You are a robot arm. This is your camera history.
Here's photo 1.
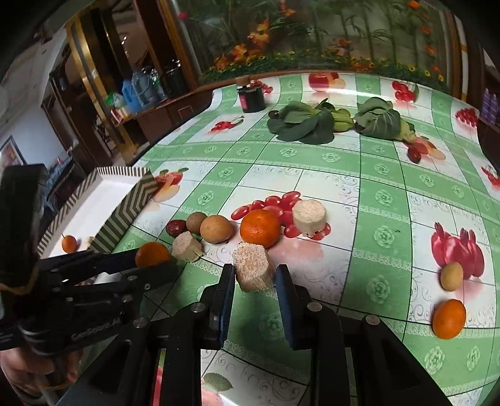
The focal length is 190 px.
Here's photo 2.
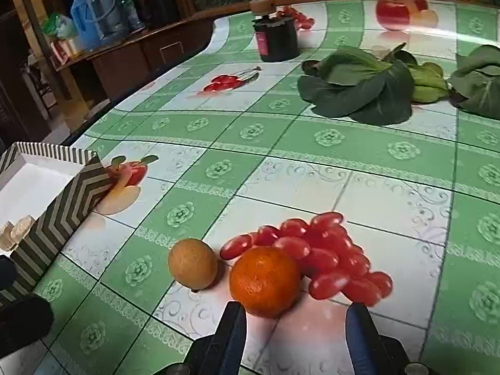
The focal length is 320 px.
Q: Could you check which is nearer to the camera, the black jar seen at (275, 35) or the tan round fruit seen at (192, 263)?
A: the tan round fruit
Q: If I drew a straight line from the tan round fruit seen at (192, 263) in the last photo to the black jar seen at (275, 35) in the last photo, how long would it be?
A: 34.3 cm
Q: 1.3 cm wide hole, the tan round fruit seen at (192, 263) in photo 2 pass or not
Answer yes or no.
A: no
